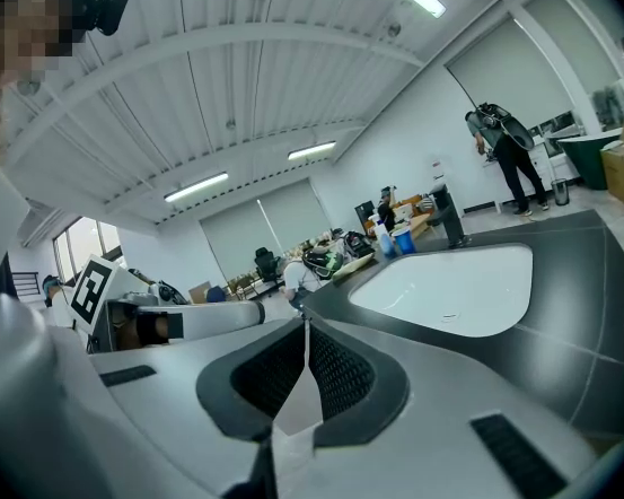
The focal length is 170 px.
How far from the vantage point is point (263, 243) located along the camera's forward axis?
15.150ft

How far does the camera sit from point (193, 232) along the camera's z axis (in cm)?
391.7

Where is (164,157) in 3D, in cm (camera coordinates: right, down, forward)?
(-214.1, -129.5, 177.4)

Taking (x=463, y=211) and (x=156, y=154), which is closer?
(x=156, y=154)

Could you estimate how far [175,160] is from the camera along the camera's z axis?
78.16 inches

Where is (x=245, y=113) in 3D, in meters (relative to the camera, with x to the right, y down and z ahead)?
(-0.930, -1.894, 1.869)

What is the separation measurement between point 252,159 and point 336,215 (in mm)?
3082

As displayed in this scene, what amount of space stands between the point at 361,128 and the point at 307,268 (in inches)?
143.95

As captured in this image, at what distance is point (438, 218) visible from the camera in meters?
0.370

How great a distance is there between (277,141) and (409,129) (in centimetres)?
269.4

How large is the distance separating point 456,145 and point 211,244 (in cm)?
586.8

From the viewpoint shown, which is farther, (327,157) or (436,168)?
(327,157)

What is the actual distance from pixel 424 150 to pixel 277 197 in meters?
3.849

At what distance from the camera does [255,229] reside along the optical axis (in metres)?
4.551

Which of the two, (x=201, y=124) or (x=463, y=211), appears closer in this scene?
(x=201, y=124)

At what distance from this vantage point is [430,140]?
2562mm

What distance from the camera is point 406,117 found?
2653 millimetres

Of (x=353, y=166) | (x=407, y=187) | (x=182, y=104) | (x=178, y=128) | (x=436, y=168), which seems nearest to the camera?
(x=182, y=104)

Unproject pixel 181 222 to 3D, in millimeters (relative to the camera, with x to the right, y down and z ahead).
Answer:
(-3447, -650, 3781)

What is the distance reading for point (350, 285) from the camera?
23.26 inches

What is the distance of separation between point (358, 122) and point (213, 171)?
11.147 feet

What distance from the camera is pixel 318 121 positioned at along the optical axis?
2850 mm

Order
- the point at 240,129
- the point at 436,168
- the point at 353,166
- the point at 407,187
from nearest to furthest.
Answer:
the point at 240,129 < the point at 436,168 < the point at 407,187 < the point at 353,166
